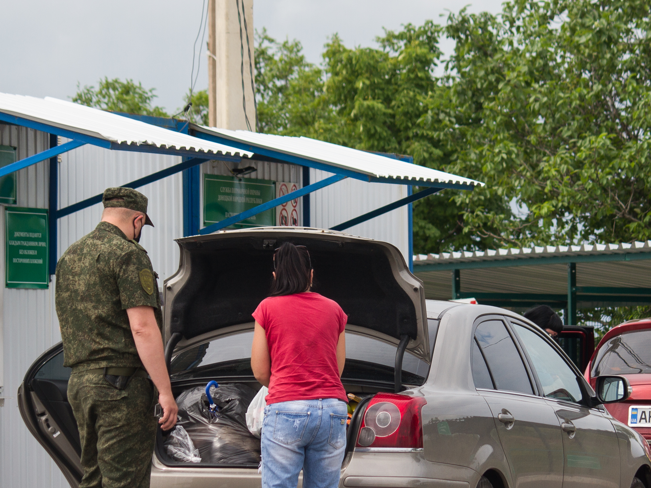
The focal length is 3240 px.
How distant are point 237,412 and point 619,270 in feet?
103

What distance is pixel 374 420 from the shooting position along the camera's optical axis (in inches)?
587

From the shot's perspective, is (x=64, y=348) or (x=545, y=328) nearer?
(x=64, y=348)

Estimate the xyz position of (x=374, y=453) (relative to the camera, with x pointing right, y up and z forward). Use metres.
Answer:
(0.22, -0.96, 14.87)

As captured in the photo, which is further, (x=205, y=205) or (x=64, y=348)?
(x=205, y=205)

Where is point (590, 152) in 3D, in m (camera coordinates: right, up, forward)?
(5.18, 1.79, 63.24)

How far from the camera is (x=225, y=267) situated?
16499 mm

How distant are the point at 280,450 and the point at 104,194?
1.58 meters

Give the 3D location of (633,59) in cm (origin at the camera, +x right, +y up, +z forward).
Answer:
(630, 377, 6616)

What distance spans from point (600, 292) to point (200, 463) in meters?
38.9

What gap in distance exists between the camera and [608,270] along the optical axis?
47043mm

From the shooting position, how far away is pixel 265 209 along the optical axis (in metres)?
22.8

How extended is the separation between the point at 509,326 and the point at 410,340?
1.75 meters

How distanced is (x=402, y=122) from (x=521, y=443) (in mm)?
63574

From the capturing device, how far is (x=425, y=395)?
49.2ft

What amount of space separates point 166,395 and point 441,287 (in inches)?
1487

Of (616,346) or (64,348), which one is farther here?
(616,346)

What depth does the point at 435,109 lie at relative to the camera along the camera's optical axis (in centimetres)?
7433

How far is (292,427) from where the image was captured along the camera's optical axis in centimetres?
1431

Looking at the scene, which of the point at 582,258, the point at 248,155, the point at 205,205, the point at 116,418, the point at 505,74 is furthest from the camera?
the point at 505,74

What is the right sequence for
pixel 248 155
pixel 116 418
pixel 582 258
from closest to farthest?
pixel 116 418, pixel 248 155, pixel 582 258

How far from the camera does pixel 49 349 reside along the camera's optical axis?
55.4 ft

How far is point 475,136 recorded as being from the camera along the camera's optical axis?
71020 mm
